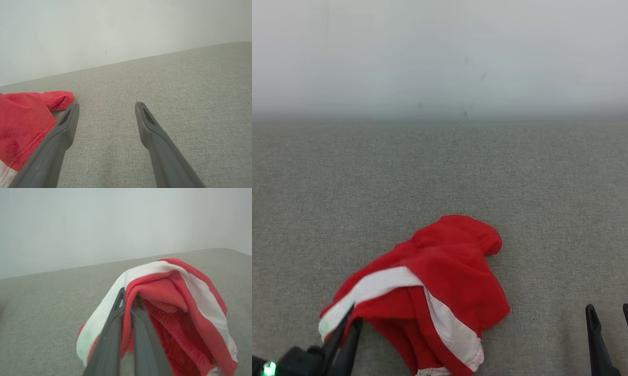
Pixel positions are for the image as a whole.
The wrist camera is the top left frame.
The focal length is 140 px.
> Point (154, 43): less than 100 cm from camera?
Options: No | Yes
Yes
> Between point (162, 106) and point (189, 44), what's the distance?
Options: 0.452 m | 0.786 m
0.452 m
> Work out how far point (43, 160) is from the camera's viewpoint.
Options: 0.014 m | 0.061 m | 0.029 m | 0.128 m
0.061 m
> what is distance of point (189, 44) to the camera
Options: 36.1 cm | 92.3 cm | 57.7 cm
57.7 cm
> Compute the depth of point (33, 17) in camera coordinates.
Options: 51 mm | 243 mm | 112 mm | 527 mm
527 mm
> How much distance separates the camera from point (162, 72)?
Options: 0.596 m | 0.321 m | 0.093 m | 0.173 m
0.321 m
